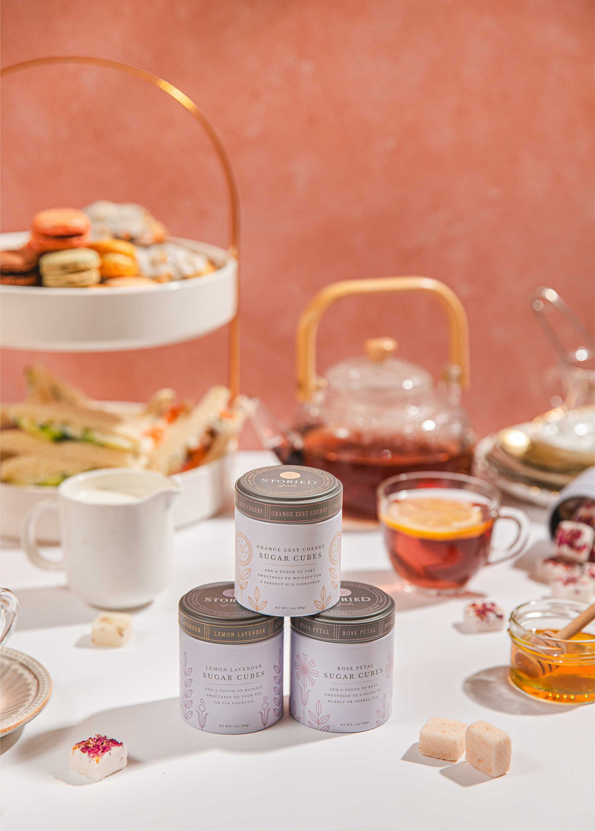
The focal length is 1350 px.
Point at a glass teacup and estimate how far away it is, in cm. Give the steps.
Position in the image: (443, 529)
Endpoints: (381, 520), (525, 540)
Size in the image = sqrt((525 - 381)**2 + (540 - 520)**2) = 145 px
Physical size ~ 10.8 cm
Depth = focal length * physical size / size in the image = 1350 * 10.8 / 145 = 100.6 cm
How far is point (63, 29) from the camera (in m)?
1.38
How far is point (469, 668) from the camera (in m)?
0.90
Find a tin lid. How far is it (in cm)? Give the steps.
Position in the image: (288, 494)
Endpoints: (235, 493), (342, 496)
Size in the image = sqrt((342 - 235)**2 + (496 - 493)**2) = 107 px
Physical size ~ 6.5 cm
Depth = focal length * physical size / size in the image = 1350 * 6.5 / 107 = 82.0 cm
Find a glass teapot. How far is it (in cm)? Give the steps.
Position in the image: (375, 404)
Endpoints: (326, 469), (455, 295)
Size in the image = sqrt((455 - 326)**2 + (469 - 295)**2) = 217 px
Physical size ~ 18.2 cm
Depth = focal length * physical size / size in the image = 1350 * 18.2 / 217 = 113.2 cm
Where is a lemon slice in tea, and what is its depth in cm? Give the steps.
Position in the image: (436, 517)
Endpoints: (384, 514), (491, 522)
Size in the image = sqrt((491 - 384)**2 + (522 - 514)**2) = 107 px
Physical size ~ 7.9 cm
Depth = focal length * physical size / size in the image = 1350 * 7.9 / 107 = 99.7 cm
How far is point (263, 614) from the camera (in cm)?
81.5
